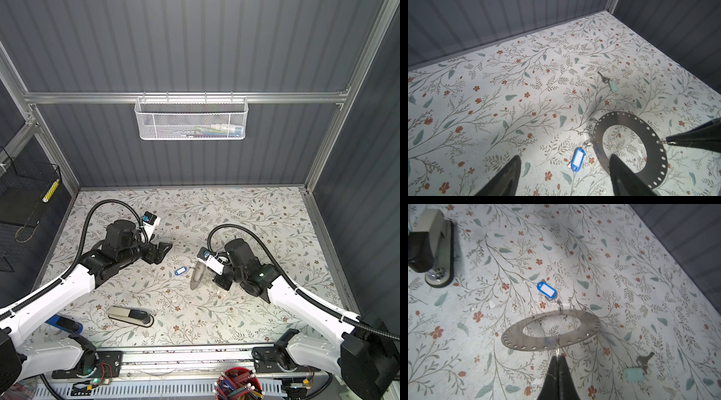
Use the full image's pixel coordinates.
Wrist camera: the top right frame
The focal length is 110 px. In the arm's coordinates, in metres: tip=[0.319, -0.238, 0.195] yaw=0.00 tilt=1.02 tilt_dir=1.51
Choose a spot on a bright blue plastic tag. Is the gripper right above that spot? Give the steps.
Bright blue plastic tag: pixel (578, 159)
Going straight down, the gripper lands at: (555, 167)
Gap right in the image: about 0.050 m
Gap up in the image: about 0.014 m
Image right, in the arm's axes = (cos(yaw), sin(yaw)) = (cos(0.00), sin(0.00)) = (1.000, 0.000)
Image up, in the arm's axes = (-sin(yaw), cos(yaw)) = (0.000, 1.000)
Move = gap right * image right + gap up * image up = 0.050 * (1.000, 0.000) + 0.014 * (0.000, 1.000) = (0.050, 0.014) m
Target = tip + move = (0.319, -0.238) + (0.050, 0.014) = (0.369, -0.224) m
Length of the move = sqrt(0.050^2 + 0.014^2) = 0.052 m
Lined up (within 0.02 m)? 0.052 >= 0.02, so no
